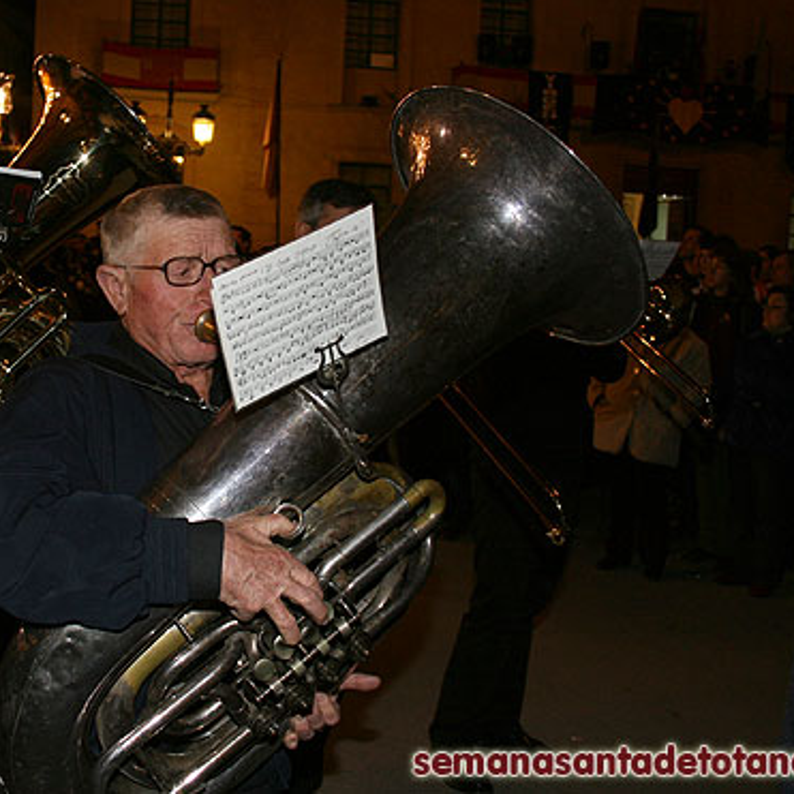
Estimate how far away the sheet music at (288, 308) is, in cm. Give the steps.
Opposite edges: (370, 206), (235, 410)
Actual size ≈ 40.8 cm
Size in the image = sqrt((370 - 235)^2 + (410 - 206)^2) = 245 px
Focal length ≈ 1080 px
Distance from the camera = focal length * actual size / size in the image = 1080 * 40.8 / 245 = 179.9 cm
